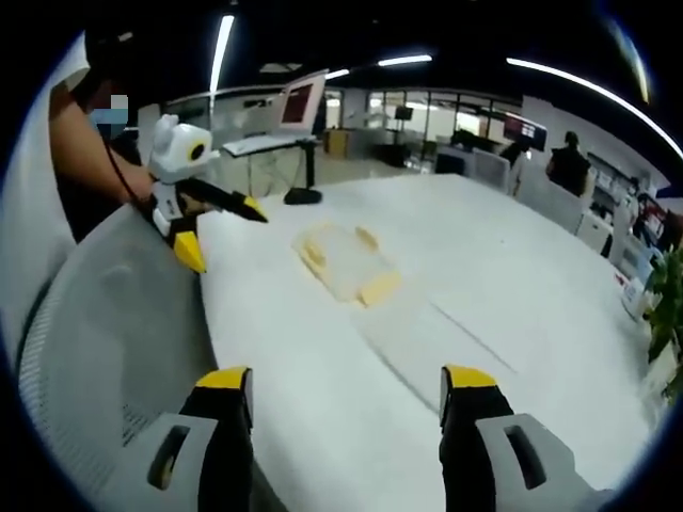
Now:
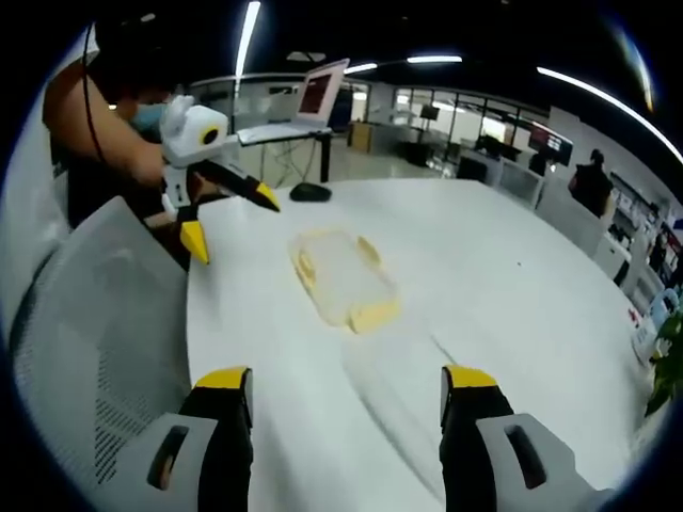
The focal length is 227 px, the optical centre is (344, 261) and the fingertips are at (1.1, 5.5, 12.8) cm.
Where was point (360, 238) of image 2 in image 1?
[358, 229]
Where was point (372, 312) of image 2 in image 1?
[377, 288]
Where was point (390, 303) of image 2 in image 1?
[392, 280]
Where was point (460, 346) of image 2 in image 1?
[460, 310]
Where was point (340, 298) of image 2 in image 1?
[348, 279]
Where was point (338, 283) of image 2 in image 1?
[344, 267]
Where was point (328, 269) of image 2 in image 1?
[334, 255]
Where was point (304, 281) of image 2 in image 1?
[313, 268]
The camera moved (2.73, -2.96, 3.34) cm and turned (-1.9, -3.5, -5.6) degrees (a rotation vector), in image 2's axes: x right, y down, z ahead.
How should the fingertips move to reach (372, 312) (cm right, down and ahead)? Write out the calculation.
In image 1: (377, 288)
Lens distortion: small
Corrected for the turn = (377, 288) rotated by (1.9, 3.5, 5.6) degrees = (389, 284)
Disparity in y = 284 - 312 = -28 px
Pixels from centre = 284 - 261 = 23 px
Depth = (focal length * move down - pixels from centre * move ahead) / disparity = (227 * (-2.96) - 23 * 3.34) / (-28) = (-671.92 - 76.82) / (-28) = -748.74 / (-28) = 26.7 cm
Right of the camera ~ 3.4 cm
Down from the camera ~ 6.2 cm
From the fingertips = (right, down, depth) - fingertips = (3.4, 6.2, 26.7) - (1.1, 5.5, 12.8) = (2.3, 0.7, 13.9) cm
Between the fingers? no
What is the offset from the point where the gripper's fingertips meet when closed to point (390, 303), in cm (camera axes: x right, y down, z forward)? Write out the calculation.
In image 1: (392, 280)
Lens distortion: small
Corrected for the turn = (392, 280) rotated by (1.9, 3.5, 5.6) degrees = (405, 278)
Disparity in y = 278 - 303 = -25 px
Pixels from centre = 278 - 261 = 17 px
Depth = (focal length * move down - pixels from centre * move ahead) / disparity = (227 * (-2.96) - 17 * 3.34) / (-25) = (-671.92 - 56.78) / (-25) = -728.7 / (-25) = 29.1 cm
Right of the camera = (x - centre x) * depth / focal length = (390 - 344) * 29.1 / 227 = 5.9 cm
Down from the camera = (y - centre y) * depth / focal length = (303 - 261) * 29.1 / 227 = 5.4 cm
From the fingertips = (right, down, depth) - fingertips = (5.9, 5.4, 29.1) - (1.1, 5.5, 12.8) = (4.8, -0.1, 16.3) cm
Between the fingers? no
